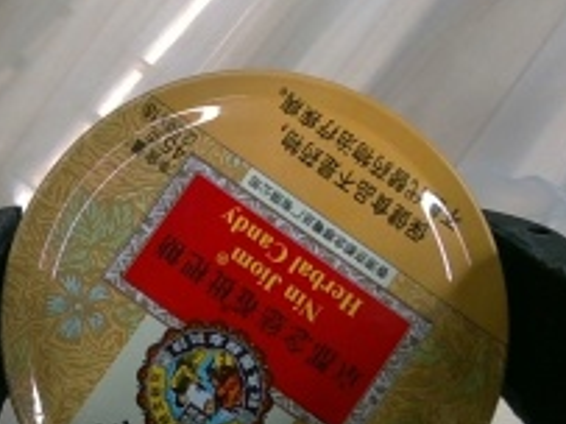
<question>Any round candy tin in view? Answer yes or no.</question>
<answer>yes</answer>
